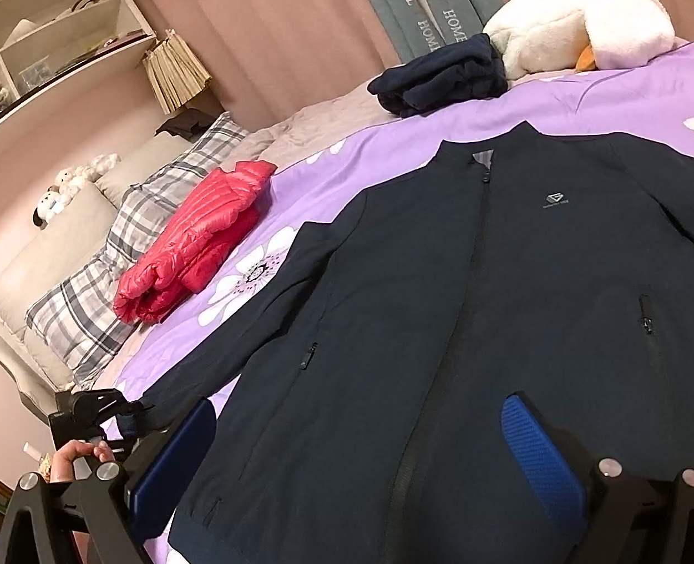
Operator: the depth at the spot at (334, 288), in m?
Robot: ~0.446 meters.
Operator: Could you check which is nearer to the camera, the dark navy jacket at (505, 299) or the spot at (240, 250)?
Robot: The dark navy jacket at (505, 299).
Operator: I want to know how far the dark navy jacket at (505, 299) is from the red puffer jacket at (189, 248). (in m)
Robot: ~0.717 meters.
